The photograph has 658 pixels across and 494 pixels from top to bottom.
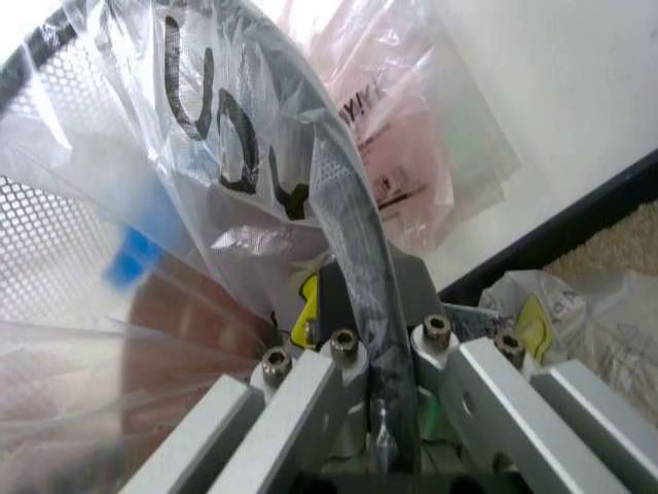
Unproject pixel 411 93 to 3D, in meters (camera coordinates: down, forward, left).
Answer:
(-0.090, 0.258, -0.066)

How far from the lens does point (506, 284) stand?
1.283ft

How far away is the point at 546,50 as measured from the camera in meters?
0.326

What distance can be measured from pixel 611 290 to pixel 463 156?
232mm

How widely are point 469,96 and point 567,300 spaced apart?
220 millimetres

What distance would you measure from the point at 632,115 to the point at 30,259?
0.518 metres

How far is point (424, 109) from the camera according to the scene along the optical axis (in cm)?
25.9

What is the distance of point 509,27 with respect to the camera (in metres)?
0.318

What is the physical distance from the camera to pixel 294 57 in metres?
0.096

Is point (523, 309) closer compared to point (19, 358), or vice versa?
point (19, 358)

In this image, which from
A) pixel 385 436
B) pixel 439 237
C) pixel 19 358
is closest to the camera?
pixel 385 436

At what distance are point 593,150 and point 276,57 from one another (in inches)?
16.46

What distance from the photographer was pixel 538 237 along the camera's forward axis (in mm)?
410

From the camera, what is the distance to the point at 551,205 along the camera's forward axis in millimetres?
397

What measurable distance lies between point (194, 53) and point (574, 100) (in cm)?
39.0

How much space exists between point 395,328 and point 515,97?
33.8cm

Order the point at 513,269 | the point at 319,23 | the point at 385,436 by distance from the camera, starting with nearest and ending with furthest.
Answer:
the point at 385,436
the point at 319,23
the point at 513,269

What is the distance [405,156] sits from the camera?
11.25 inches

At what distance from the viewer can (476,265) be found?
0.450m

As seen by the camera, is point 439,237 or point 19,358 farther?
point 439,237

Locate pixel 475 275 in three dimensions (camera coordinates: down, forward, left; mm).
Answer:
(27, 451, -202)

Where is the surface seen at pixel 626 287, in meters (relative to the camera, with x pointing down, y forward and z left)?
(0.031, 0.349, -0.318)

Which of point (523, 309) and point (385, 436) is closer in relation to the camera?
point (385, 436)
